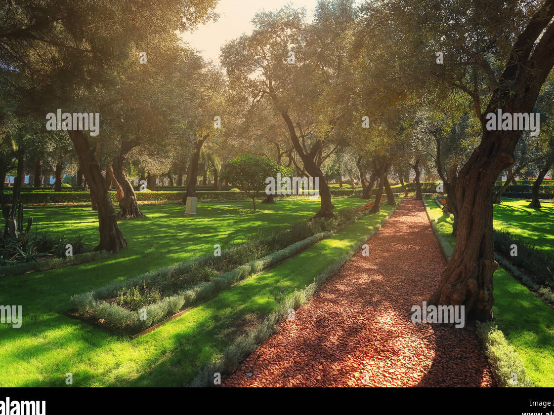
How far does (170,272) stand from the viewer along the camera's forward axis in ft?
29.7

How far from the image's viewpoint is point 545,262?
982 centimetres

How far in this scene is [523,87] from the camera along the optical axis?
564 cm

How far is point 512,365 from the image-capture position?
4483 millimetres

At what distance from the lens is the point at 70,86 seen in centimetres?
1028

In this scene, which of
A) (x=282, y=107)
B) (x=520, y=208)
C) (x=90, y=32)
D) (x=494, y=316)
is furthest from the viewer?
(x=520, y=208)

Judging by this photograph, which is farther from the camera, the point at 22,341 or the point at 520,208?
the point at 520,208

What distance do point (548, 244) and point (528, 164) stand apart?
78.5 feet

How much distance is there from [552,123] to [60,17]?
82.2 feet

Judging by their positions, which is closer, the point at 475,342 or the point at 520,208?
the point at 475,342

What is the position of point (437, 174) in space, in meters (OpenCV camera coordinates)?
(29.46, -5.97, 53.27)

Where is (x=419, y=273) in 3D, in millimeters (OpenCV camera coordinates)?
(5153, 2378, 10484)

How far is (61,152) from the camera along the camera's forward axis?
3926 cm

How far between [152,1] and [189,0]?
3.91 ft

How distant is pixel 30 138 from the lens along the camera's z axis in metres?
21.8

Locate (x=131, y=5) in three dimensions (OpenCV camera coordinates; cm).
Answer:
(-460, -642, 974)

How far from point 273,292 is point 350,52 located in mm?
10355

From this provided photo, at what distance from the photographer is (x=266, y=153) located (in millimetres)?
48941

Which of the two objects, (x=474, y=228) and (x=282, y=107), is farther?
(x=282, y=107)

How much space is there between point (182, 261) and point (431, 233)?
14903 millimetres

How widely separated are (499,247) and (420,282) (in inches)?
262

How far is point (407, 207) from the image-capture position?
36.0 meters
